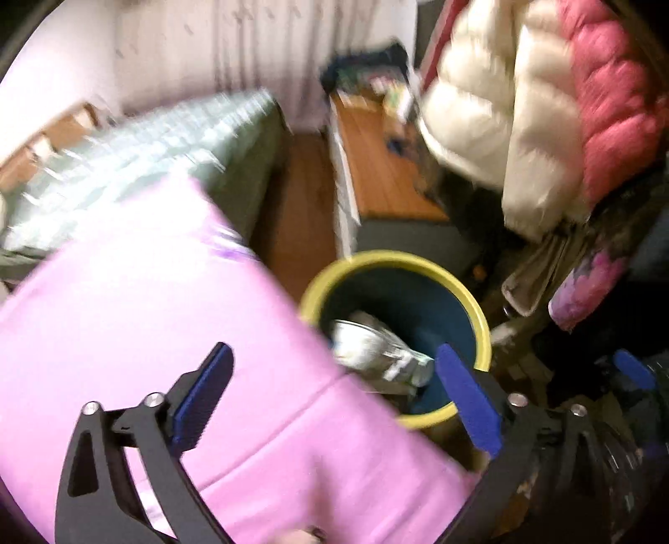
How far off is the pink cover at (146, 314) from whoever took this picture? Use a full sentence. The camera depth at the pink cover at (146, 314) is 8.5in.
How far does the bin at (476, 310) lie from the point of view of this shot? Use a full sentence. The bin at (476, 310) appears at a camera distance of 12.0in.
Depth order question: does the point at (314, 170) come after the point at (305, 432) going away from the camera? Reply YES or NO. YES
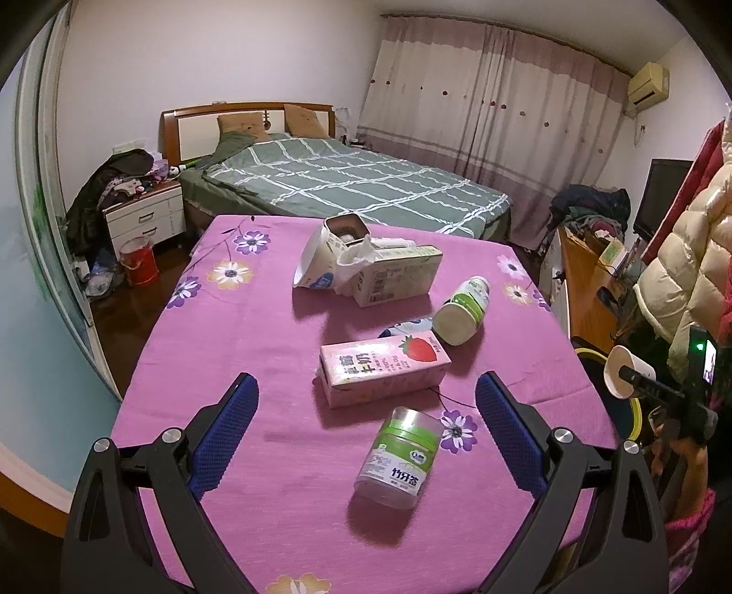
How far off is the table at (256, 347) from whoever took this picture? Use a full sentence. The camera depth at the table at (256, 347) is 11.4in.
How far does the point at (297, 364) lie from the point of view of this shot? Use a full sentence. The point at (297, 364) appears at a camera distance of 11.1in.
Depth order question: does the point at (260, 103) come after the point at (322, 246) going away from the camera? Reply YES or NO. YES
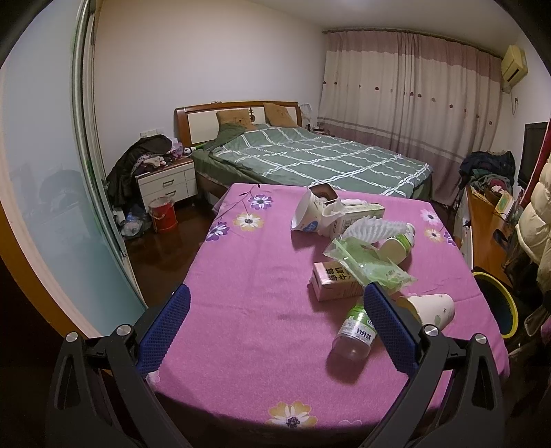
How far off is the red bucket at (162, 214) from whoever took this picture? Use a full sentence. The camera depth at the red bucket at (162, 214) is 65.3in.
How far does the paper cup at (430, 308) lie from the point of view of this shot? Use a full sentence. The paper cup at (430, 308) appears at a camera distance of 8.2in.
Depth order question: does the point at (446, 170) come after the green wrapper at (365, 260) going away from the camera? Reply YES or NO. YES
